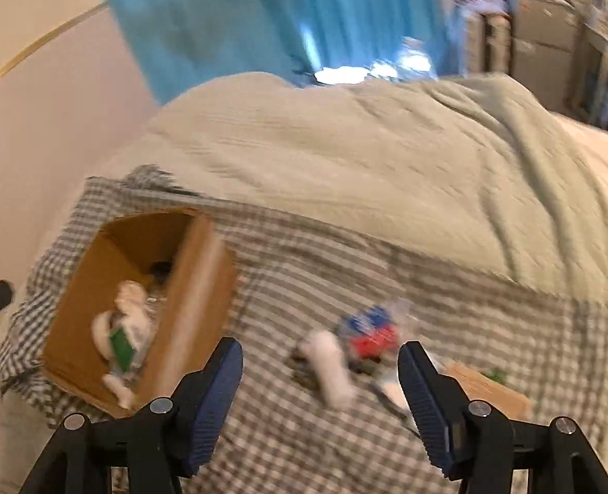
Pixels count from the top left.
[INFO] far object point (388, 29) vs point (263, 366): point (388, 29)
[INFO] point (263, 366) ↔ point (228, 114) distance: 60.4cm
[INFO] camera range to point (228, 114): 71.7cm
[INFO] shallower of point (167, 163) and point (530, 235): point (530, 235)
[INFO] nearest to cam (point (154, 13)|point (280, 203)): point (280, 203)
